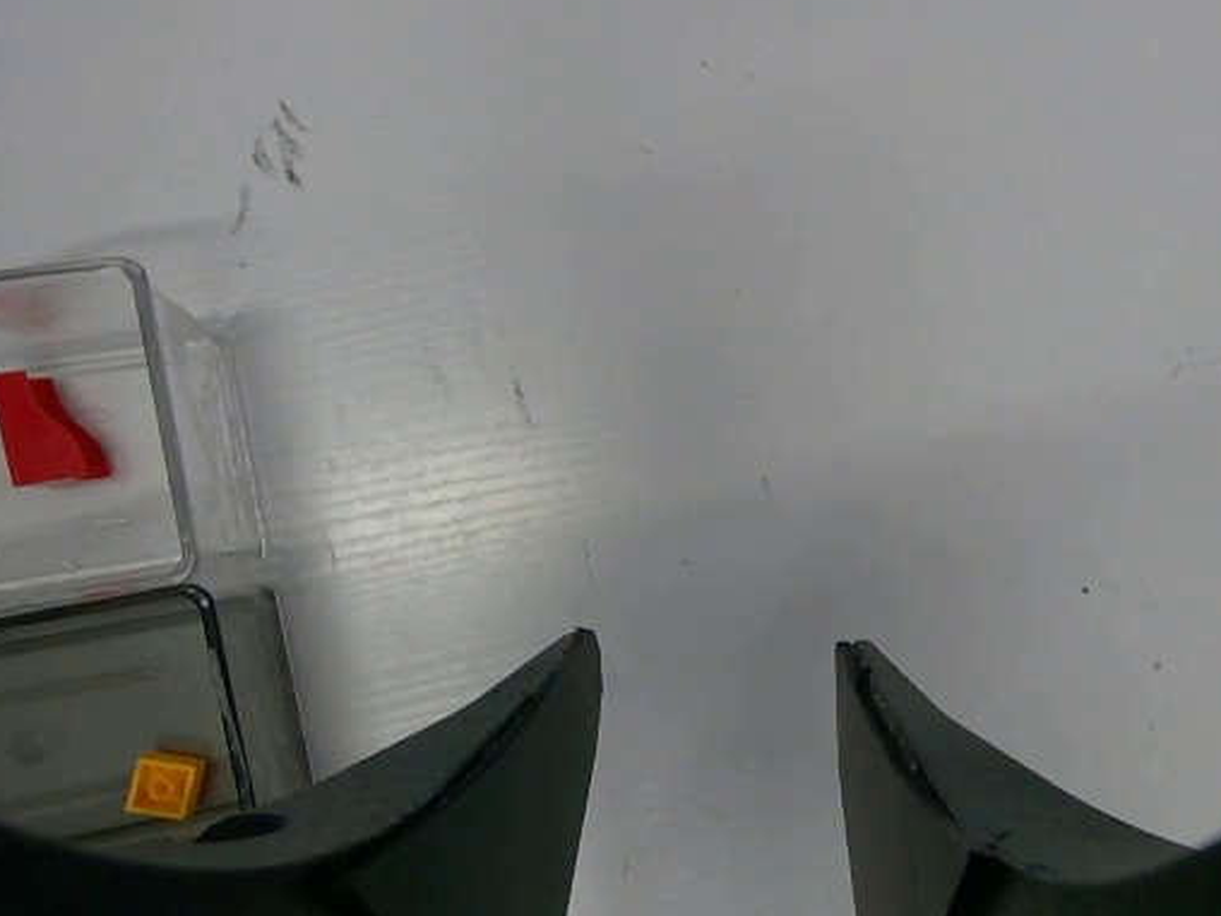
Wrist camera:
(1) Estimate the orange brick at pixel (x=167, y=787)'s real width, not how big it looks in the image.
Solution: 2.0 cm
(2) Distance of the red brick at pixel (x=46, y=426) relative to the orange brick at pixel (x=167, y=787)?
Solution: 11.0 cm
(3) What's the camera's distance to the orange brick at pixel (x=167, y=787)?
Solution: 27.6 cm
